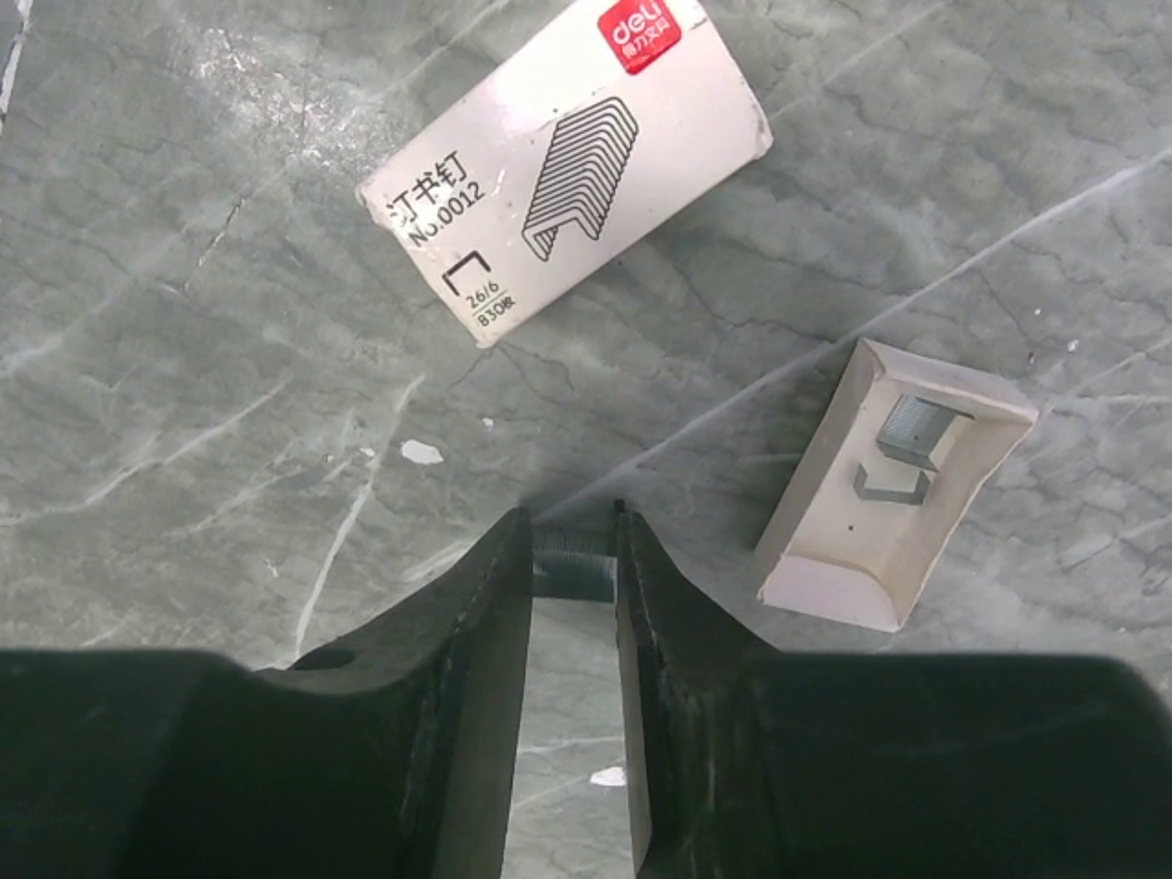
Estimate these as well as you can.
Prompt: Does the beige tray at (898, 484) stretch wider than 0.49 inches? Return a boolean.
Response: True

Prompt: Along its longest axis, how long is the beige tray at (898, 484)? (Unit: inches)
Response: 2 inches.

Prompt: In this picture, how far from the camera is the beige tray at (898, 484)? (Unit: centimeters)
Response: 14 centimeters.

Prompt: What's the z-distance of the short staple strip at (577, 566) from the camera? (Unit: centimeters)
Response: 15 centimeters.

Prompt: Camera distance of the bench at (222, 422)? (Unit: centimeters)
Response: 14 centimeters.

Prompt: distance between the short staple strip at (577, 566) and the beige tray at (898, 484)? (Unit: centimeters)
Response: 7 centimeters.

